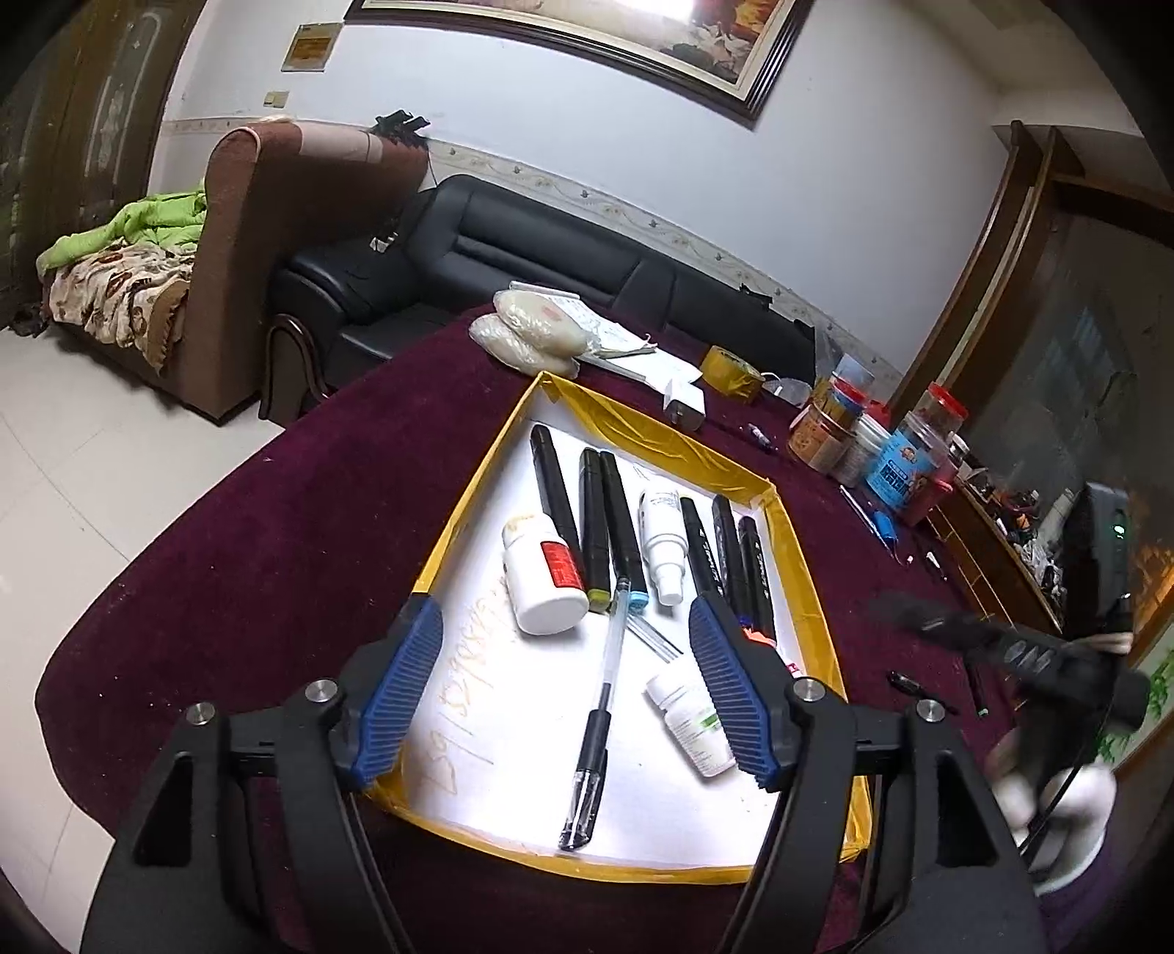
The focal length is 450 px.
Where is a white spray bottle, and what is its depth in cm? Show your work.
Position in the image: (664, 543)
Endpoints: (642, 549), (686, 543)
Apparent size = √((686 − 642)² + (549 − 543)²) = 44 px
Actual size ≈ 2.7 cm
Distance = focal length × actual size / apparent size = 450 × 2.7 / 44 = 27.6 cm
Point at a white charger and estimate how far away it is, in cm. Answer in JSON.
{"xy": [686, 404], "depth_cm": 47.5}
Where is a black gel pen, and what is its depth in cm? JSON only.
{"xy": [599, 726], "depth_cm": 17.3}
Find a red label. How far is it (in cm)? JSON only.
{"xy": [563, 565], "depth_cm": 20.0}
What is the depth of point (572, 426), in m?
0.358
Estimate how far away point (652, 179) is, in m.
1.424
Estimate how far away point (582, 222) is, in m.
1.427
